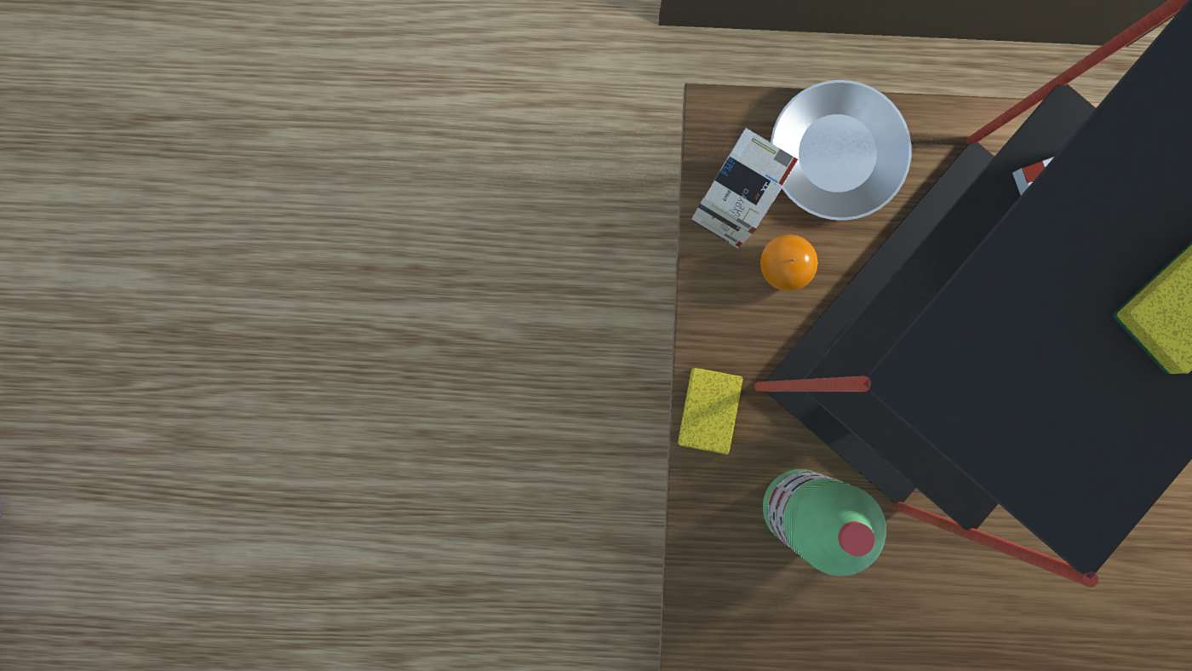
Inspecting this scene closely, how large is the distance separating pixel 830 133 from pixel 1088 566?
2.297ft

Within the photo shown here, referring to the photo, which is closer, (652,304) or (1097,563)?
(1097,563)

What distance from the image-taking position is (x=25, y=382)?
207.5cm

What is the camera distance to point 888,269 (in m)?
1.423

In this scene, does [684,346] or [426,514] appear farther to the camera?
[426,514]

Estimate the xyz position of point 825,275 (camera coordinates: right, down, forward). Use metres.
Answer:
(0.266, -0.070, 1.436)

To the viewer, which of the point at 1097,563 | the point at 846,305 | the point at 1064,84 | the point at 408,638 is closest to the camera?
the point at 1097,563

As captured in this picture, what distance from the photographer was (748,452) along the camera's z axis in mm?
1427

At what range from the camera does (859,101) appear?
143.1cm

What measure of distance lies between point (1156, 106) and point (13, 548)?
1.882 m

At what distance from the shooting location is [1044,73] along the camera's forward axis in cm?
209.8

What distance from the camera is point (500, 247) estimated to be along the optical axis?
6.840ft

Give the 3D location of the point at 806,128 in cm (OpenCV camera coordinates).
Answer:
(24.5, -24.1, 143.9)

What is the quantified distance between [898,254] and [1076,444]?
57.8 cm

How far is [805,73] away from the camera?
6.883ft

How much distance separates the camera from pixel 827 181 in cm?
143.7

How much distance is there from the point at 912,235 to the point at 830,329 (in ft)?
0.472
